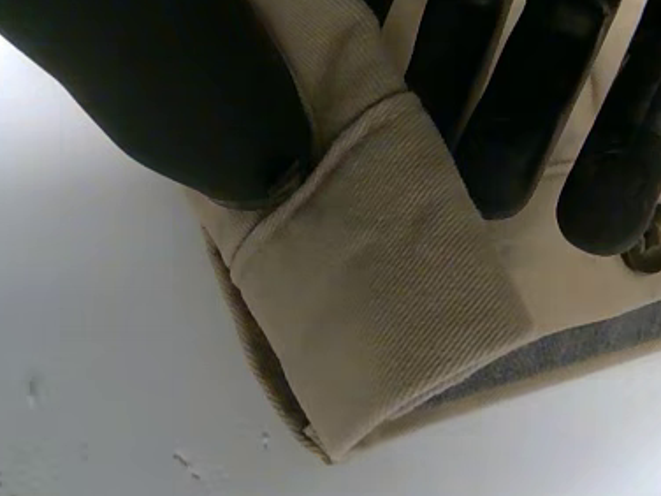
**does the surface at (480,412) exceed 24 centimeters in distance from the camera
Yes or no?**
no

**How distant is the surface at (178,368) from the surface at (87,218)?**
3.5 centimeters

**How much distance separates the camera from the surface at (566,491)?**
16.5 centimeters

